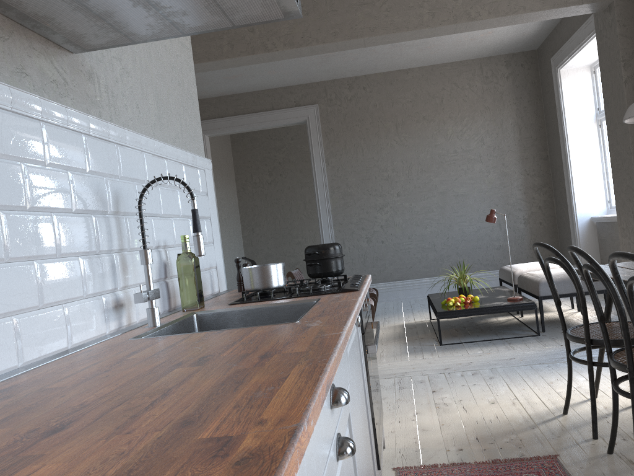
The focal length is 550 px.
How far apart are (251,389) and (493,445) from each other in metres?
2.08

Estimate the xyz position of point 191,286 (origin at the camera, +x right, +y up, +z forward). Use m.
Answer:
(-0.55, -0.18, 2.02)

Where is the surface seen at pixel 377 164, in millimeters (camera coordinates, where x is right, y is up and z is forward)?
(539, 1060, 7919)

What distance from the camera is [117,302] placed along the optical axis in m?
1.68

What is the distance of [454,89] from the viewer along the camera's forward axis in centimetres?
780

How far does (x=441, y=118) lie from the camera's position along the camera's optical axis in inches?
308

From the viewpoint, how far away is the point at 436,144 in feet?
25.7

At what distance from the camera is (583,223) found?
22.4 feet

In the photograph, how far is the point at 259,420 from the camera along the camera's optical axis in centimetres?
68

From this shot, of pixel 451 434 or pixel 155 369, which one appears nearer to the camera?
pixel 155 369

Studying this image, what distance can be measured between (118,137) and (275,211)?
866 centimetres

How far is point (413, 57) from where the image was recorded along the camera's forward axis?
7362mm

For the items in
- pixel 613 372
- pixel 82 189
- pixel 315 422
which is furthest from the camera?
pixel 613 372

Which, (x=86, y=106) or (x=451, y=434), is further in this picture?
(x=451, y=434)

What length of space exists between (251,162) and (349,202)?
10.7 feet

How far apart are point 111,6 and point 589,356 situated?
2.37m

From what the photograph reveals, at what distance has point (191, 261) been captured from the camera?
79.4 inches

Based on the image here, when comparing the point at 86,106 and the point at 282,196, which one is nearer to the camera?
the point at 86,106

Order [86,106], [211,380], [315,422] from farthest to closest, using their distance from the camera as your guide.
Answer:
[86,106]
[211,380]
[315,422]

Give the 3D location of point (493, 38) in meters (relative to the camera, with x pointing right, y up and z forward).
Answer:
(1.95, 2.54, 6.99)

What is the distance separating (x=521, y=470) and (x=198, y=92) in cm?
689

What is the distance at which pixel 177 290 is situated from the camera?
214cm

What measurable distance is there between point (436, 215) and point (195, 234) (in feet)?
21.1
